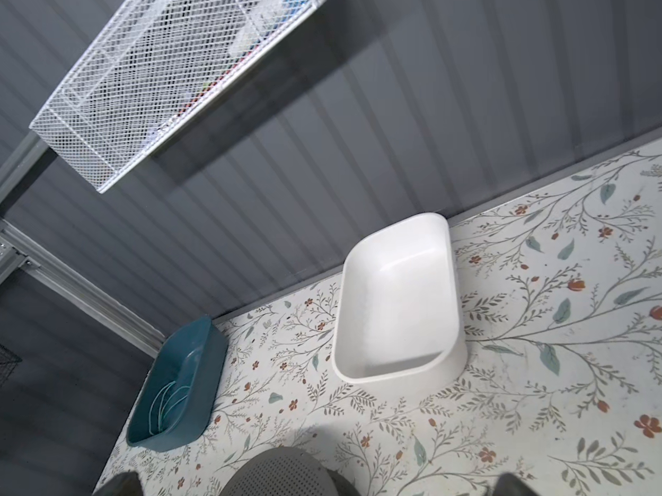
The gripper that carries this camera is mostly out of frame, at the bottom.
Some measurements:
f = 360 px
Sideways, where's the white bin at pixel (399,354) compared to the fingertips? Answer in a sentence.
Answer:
Lining my fingers up with the white bin at pixel (399,354) takes a sideways move of 0.116 m to the right.
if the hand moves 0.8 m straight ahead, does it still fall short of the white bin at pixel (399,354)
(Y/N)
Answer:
N.
